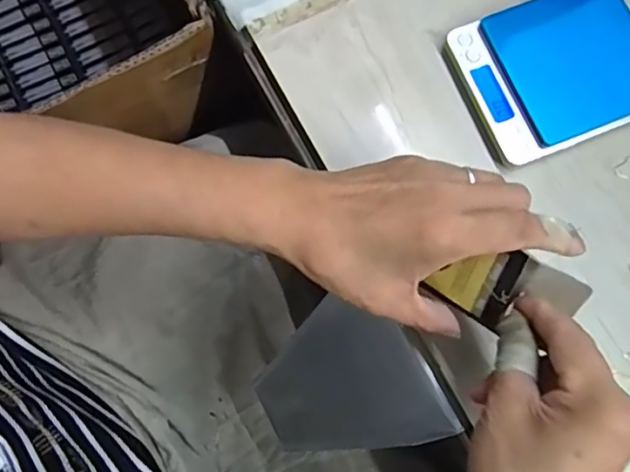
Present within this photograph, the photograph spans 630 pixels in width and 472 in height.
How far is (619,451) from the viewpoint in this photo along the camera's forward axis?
0.22 meters

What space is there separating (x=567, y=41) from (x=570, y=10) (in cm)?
2.3

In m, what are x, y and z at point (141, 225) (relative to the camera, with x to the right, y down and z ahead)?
(-0.092, -0.006, 0.299)

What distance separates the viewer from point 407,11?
0.40m

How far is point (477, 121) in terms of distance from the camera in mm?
372

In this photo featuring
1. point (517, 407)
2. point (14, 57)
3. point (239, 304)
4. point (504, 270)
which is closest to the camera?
point (517, 407)

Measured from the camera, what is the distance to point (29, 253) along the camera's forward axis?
46.4 centimetres

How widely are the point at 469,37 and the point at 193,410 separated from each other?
15.45 inches

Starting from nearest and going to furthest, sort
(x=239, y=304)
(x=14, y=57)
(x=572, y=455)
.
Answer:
(x=572, y=455)
(x=239, y=304)
(x=14, y=57)

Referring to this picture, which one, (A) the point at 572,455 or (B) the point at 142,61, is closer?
(A) the point at 572,455

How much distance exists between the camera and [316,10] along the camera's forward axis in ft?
1.31

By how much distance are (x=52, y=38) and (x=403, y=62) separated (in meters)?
0.48

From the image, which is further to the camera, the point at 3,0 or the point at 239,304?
the point at 3,0

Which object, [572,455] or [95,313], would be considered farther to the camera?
[95,313]

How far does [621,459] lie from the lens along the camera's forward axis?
218 mm

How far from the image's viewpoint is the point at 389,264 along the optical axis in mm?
267

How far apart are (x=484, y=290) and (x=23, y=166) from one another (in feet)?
0.80

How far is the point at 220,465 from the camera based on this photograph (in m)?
0.51

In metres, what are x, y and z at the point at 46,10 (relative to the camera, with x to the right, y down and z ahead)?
(-0.318, -0.268, 0.678)

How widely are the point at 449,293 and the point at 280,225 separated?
101 millimetres

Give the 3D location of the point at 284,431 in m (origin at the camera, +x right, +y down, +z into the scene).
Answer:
(-0.024, 0.152, 0.429)

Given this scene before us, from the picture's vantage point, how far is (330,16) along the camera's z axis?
40.0 cm

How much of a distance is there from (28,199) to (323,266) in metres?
0.15
